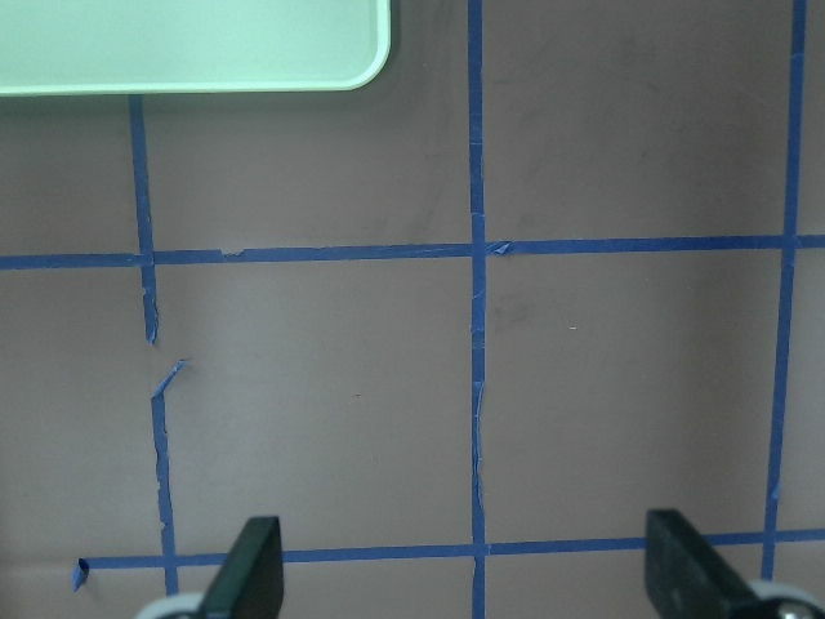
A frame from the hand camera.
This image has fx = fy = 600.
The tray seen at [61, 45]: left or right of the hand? Left
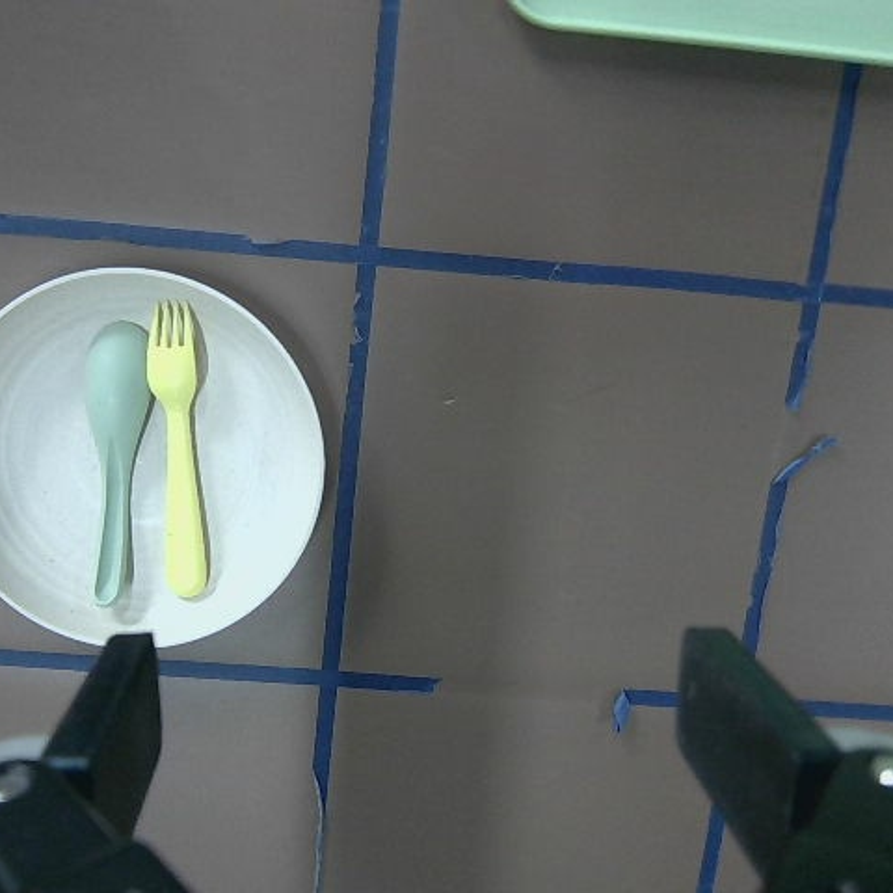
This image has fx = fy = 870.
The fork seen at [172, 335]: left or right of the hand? Left
